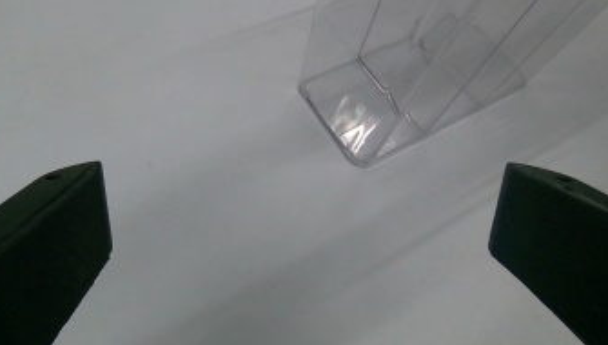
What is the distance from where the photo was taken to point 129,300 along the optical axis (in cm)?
15.0

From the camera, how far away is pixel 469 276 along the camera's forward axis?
17.8 centimetres

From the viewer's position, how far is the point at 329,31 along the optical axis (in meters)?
0.171

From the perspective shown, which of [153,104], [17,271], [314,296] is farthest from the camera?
[153,104]

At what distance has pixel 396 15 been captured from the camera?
13.6 cm

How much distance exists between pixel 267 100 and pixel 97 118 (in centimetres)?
8.4

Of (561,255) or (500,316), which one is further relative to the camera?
(500,316)

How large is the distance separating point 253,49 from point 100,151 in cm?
9.7

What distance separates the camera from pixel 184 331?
0.486ft

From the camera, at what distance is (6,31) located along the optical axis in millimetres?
197

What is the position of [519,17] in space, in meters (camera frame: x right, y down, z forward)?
(0.073, -0.053, 0.140)

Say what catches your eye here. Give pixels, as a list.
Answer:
- clear container (423, 55)

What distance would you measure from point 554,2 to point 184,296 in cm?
17.6

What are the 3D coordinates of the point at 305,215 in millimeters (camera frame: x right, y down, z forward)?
(0, 19, 178)

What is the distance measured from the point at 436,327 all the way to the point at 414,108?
0.090 meters

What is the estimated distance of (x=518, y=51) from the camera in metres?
0.172

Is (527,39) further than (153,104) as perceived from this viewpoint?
No

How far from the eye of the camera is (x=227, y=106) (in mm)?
198
